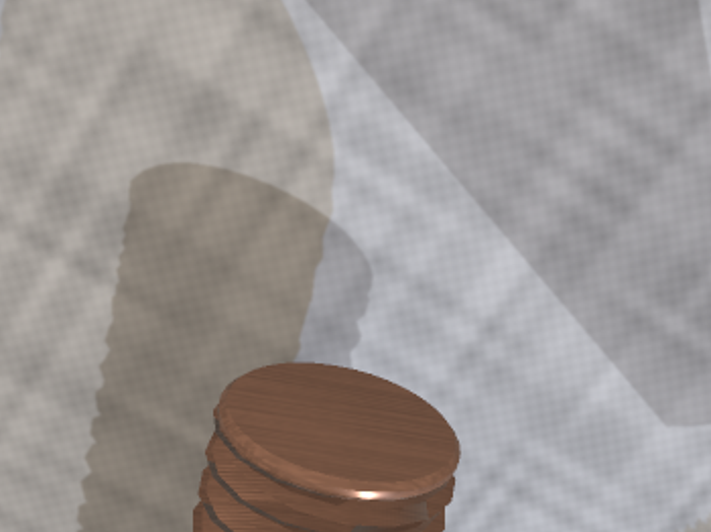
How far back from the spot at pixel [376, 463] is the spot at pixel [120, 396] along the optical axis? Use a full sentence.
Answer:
From the viewpoint, the spot at pixel [120, 396] is farther than the spot at pixel [376, 463] by approximately 21 millimeters.
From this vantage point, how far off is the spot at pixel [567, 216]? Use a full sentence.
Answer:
From the lens, the spot at pixel [567, 216] is about 108 millimeters away.
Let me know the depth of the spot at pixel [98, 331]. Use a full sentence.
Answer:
The spot at pixel [98, 331] lies at roughly 109 millimeters from the camera.
